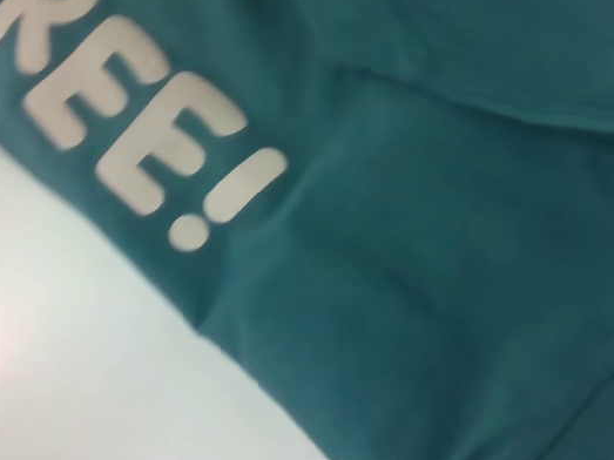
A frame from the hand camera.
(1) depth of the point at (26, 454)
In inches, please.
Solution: about 11 in
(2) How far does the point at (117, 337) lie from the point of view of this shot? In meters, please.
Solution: about 0.27 m
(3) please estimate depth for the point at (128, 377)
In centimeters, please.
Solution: about 27 cm
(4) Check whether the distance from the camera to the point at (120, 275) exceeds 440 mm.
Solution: no
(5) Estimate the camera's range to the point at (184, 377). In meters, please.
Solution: about 0.26 m
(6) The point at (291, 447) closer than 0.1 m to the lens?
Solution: no
